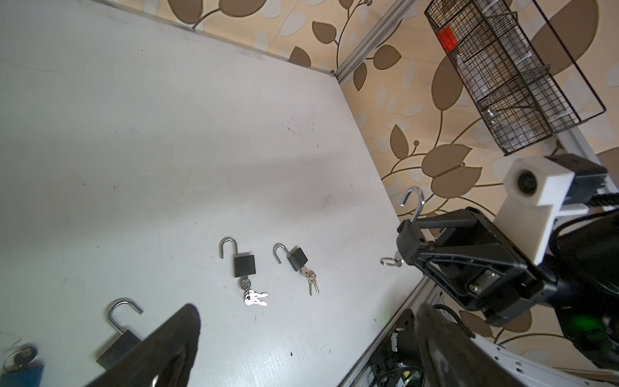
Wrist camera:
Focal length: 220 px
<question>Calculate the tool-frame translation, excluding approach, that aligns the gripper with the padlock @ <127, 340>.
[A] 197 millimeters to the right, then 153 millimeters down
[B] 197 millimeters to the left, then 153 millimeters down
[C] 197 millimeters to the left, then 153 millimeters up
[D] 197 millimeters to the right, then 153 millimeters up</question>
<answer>B</answer>
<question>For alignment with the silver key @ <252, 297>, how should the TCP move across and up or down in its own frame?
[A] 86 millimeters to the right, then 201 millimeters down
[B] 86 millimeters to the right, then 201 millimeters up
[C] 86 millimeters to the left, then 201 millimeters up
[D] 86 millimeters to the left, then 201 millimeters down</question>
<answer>D</answer>
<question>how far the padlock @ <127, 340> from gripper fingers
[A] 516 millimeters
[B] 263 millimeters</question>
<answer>B</answer>
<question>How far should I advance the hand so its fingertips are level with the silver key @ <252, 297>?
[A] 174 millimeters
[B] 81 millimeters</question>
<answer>A</answer>
